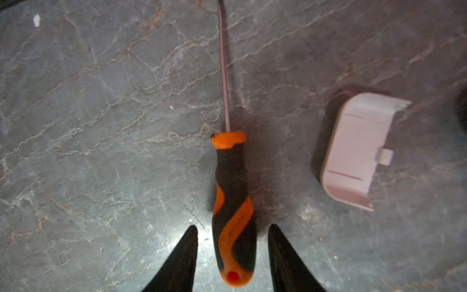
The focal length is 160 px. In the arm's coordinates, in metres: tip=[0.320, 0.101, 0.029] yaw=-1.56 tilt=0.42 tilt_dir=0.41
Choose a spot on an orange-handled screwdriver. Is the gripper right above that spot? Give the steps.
Orange-handled screwdriver: pixel (231, 177)
Spot straight below the gripper: (228, 235)
Error right in the picture ≈ 0.002 m
Error up in the picture ≈ 0.033 m
Picture right, in the arm's axes = (cos(yaw), sin(yaw)) = (cos(-1.56), sin(-1.56)) = (0.011, -1.000)
Picture up, in the arm's axes = (-sin(yaw), cos(yaw)) = (1.000, 0.011)
Move = error right × picture right + error up × picture up = 0.002 × (0.011, -1.000) + 0.033 × (1.000, 0.011) = (0.033, -0.002) m
Goal = tip + move = (0.320, 0.101) + (0.033, -0.002) = (0.353, 0.099) m
Length of the move = √(0.033² + (-0.002)²) = 0.033 m
Lined up (within 0.02 m)? 0.033 ≥ 0.02, so no
